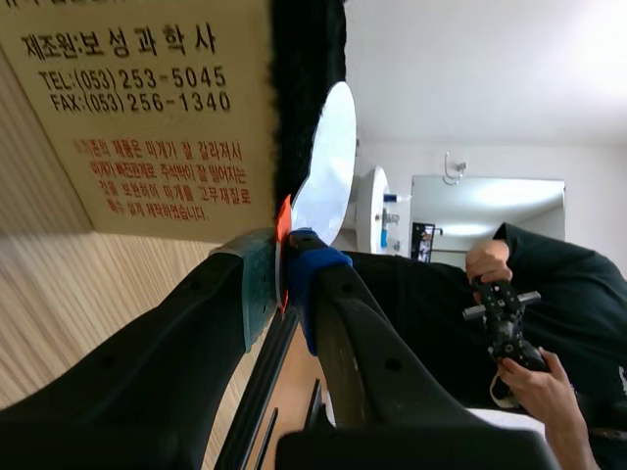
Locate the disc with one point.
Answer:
(329, 166)

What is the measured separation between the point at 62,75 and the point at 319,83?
91mm

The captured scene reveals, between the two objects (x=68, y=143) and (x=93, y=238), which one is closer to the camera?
(x=68, y=143)

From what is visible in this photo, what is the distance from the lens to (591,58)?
4.651 ft

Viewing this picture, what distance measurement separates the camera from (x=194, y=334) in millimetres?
77

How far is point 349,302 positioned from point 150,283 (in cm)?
18.3

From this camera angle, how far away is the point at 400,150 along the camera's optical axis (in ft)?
8.165

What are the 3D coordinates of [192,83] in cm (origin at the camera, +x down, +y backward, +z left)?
(-4.7, -12.0, 4.0)

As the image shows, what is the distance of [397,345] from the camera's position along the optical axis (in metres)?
0.072

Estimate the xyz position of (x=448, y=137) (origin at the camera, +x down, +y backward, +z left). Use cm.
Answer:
(-57.0, -229.2, -77.0)

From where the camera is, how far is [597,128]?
1.923 meters

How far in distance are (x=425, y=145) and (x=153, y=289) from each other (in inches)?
95.21

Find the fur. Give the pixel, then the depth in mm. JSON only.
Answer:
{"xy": [305, 78], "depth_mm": 113}

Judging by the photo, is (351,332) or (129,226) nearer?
(351,332)

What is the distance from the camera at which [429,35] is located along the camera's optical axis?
56.46 inches

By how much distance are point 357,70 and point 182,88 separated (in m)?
1.764

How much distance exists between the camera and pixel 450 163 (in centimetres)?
240.4

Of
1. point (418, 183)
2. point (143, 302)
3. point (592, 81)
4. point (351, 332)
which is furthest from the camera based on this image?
point (418, 183)

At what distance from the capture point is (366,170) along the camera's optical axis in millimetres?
2553
